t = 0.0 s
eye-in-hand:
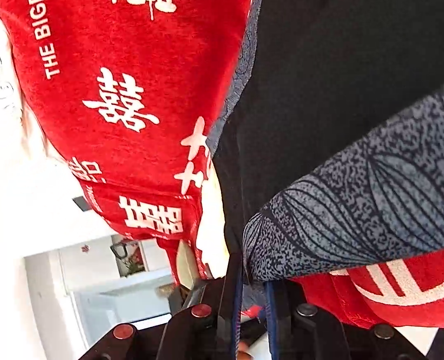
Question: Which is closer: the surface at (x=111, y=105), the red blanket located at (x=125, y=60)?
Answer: The red blanket located at (x=125, y=60) sits closer.

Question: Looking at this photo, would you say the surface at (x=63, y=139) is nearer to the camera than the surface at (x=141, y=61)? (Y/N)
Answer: N

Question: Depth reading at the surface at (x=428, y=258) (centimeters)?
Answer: I'd say 11.3 centimetres.

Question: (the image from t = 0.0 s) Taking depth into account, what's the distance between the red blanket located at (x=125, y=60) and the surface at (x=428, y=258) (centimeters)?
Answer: About 54.8 centimetres apart.

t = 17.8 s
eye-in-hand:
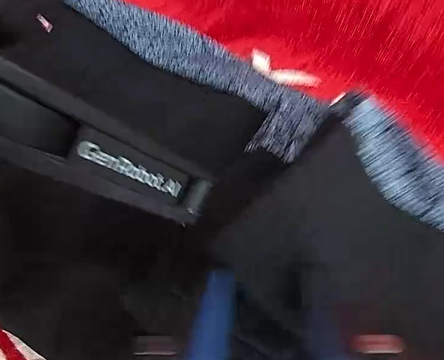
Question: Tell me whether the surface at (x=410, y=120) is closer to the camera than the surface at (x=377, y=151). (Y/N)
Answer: N

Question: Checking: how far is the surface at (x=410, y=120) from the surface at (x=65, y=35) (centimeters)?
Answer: Around 27.0 centimetres.

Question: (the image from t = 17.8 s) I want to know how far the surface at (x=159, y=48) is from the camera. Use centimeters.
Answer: 23.5 centimetres or so.

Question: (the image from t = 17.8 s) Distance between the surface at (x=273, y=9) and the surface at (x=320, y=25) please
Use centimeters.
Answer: Just about 4.3 centimetres.

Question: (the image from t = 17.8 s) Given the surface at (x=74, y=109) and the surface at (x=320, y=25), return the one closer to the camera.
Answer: The surface at (x=74, y=109) is the nearer one.

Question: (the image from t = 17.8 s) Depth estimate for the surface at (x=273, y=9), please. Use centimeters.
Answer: 27.5 centimetres or so.

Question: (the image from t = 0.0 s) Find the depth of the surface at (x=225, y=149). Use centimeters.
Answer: Roughly 45.9 centimetres.

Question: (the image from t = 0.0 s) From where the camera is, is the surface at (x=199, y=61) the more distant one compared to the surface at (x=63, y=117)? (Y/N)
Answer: N

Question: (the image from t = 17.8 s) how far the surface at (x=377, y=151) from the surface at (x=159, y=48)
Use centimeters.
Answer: Roughly 15.5 centimetres.

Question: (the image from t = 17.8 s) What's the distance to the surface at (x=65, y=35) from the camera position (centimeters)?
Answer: It's about 24.4 centimetres away.

